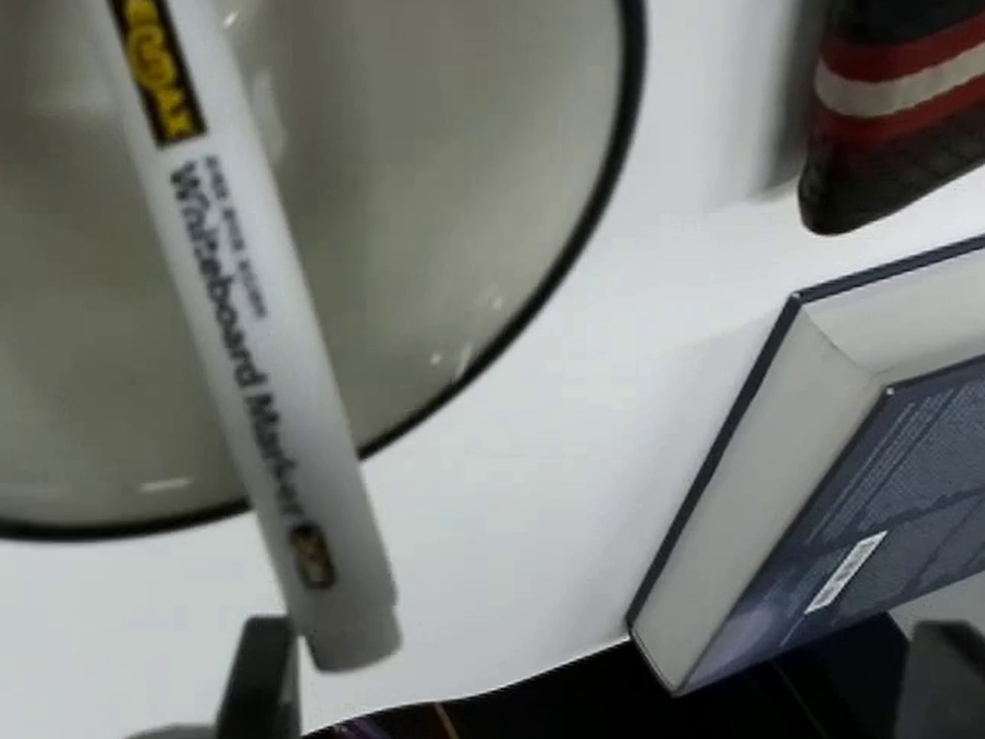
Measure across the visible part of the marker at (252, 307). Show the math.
Physical span ~ 1.4 cm
Opposite edges: (192, 327), (307, 290)
Span in pixels = sqrt((307 - 192)**2 + (327 - 290)**2) = 121 px
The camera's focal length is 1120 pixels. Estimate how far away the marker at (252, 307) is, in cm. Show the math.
Depth = focal length * physical span / span in pixels = 1120 * 1.4 / 121 = 13.0 cm
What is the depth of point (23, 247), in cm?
15.6
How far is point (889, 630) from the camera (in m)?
1.002
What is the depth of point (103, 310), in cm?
15.6
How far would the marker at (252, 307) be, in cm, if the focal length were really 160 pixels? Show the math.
Depth = focal length * physical span / span in pixels = 160 * 1.4 / 121 = 1.9 cm
